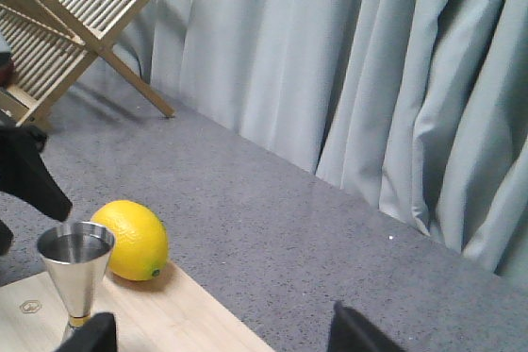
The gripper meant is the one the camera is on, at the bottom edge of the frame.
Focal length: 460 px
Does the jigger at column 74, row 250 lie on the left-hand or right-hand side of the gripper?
left
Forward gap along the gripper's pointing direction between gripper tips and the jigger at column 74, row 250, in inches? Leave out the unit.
7
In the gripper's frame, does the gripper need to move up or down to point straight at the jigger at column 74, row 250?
down
